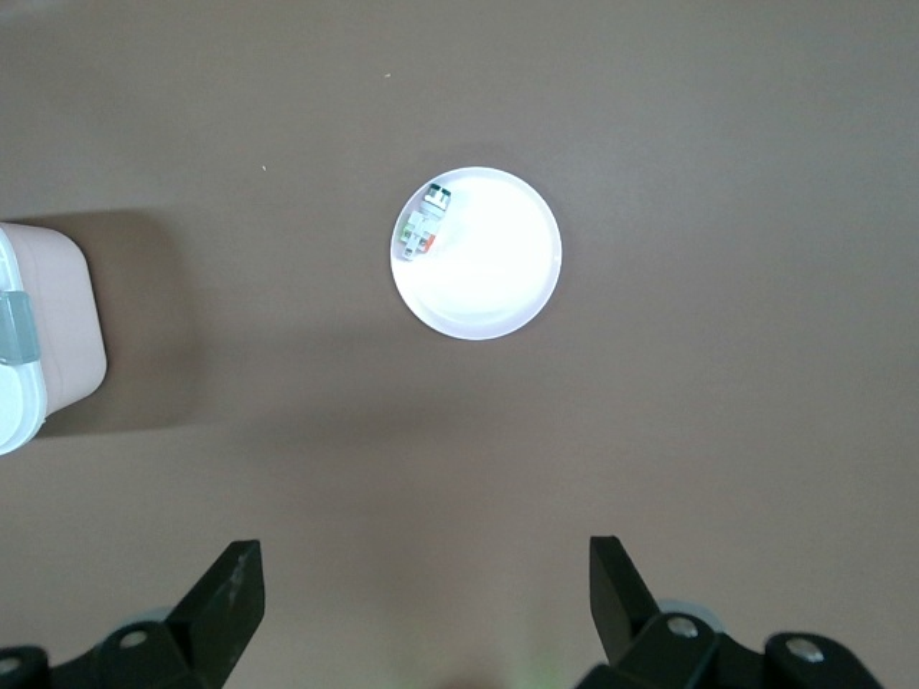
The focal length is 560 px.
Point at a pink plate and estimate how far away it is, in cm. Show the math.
Pixel: (496, 287)
Edge pixels: (476, 167), (476, 340)
Size in pixels = 340 - 167 = 173 px
Real size ≈ 18.7 cm
Depth = focal length · real size / size in pixels = 560 · 18.7 / 173 = 60.5 cm
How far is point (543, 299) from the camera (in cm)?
61.1
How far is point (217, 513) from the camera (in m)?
0.683
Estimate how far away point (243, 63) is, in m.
0.591
